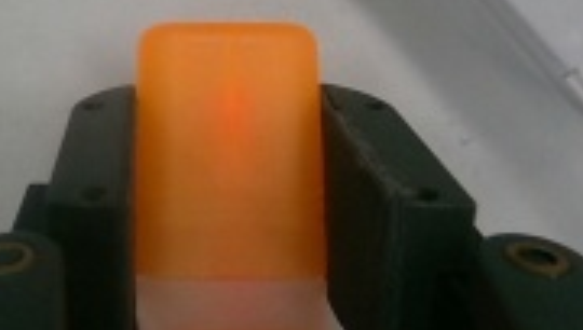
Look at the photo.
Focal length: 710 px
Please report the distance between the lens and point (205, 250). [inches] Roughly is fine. Approximately 3 inches
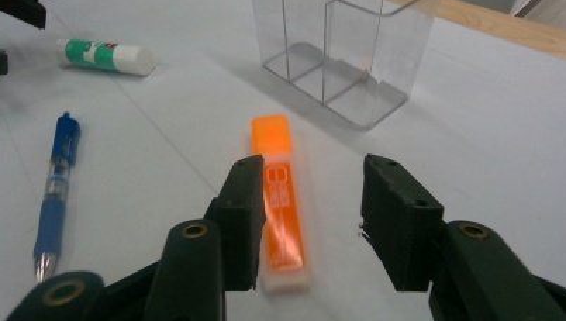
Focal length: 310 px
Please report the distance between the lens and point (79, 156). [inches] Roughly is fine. Approximately 9 inches
